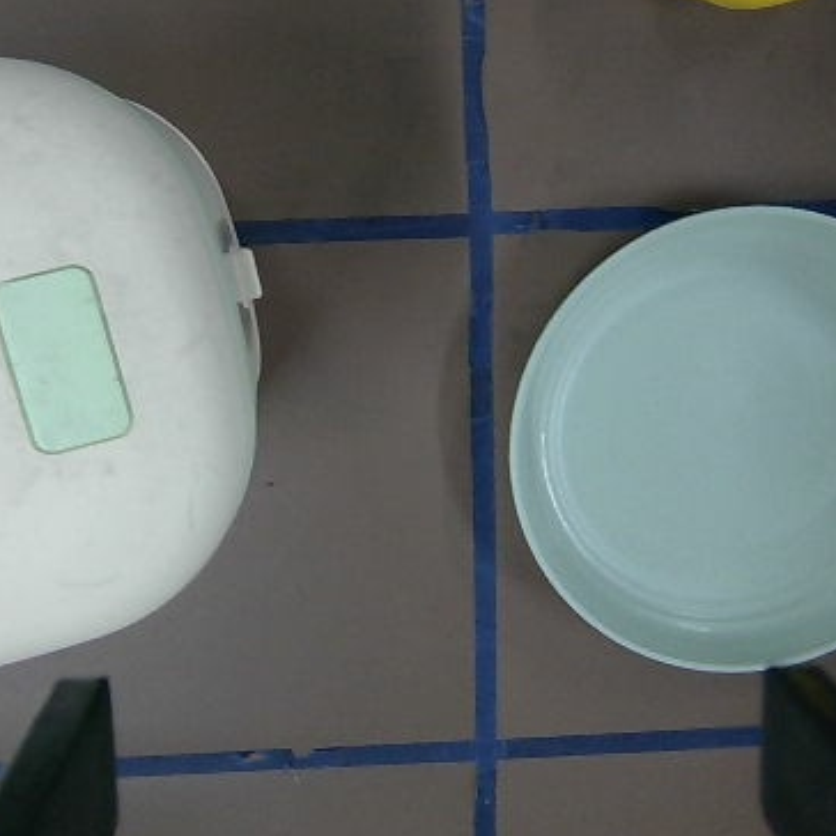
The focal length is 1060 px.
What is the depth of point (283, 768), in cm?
48.5
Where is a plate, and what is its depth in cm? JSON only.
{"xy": [747, 416], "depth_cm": 46.1}
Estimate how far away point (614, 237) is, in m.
0.456
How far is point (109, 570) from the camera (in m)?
0.274
